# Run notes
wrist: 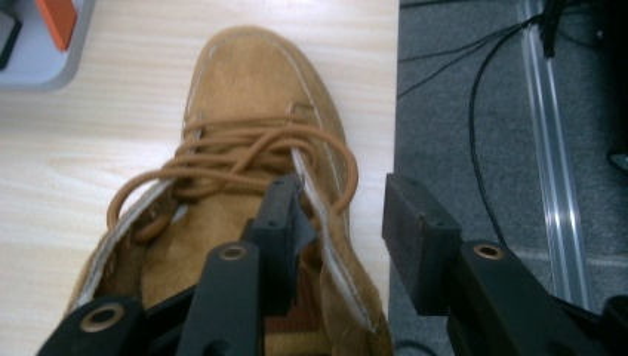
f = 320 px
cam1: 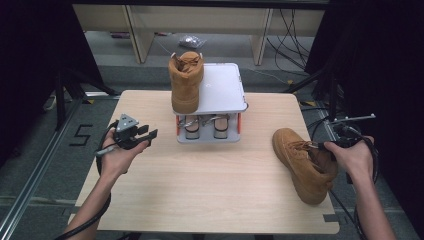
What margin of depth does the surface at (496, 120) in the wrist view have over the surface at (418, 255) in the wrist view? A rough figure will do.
Roughly 0.90 metres.
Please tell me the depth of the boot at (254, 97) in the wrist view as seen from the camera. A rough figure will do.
Roughly 0.20 metres.
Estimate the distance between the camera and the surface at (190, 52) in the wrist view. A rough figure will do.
Roughly 0.28 metres.
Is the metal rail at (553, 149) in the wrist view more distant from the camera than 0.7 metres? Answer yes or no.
Yes.
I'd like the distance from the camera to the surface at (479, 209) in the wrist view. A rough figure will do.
Roughly 0.92 metres.
